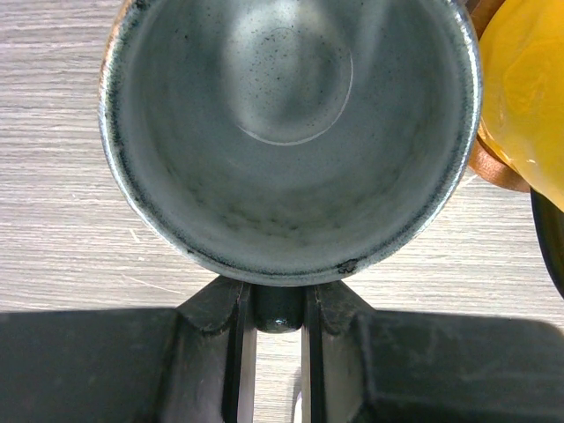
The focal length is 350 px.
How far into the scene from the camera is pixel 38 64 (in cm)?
16.3

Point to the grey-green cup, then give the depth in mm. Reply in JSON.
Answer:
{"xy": [291, 132], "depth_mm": 117}

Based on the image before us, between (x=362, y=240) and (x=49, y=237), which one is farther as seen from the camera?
(x=49, y=237)

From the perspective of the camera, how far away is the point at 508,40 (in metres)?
0.112

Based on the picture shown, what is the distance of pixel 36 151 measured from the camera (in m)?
0.185

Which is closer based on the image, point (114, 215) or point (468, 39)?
point (468, 39)

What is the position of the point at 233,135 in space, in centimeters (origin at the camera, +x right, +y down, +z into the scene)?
(-1.6, -2.5, 11.3)

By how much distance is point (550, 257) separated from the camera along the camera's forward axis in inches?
5.42

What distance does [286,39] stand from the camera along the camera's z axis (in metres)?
0.109

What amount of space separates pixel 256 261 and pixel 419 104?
0.058 metres

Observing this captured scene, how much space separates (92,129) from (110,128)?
0.400ft

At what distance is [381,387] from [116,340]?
25 mm

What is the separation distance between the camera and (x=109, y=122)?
7.4cm

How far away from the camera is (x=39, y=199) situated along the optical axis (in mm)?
200

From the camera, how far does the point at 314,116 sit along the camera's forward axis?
116mm

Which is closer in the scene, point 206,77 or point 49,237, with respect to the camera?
point 206,77

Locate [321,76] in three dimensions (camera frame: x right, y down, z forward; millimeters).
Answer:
(13, -44, 112)

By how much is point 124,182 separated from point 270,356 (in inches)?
8.16
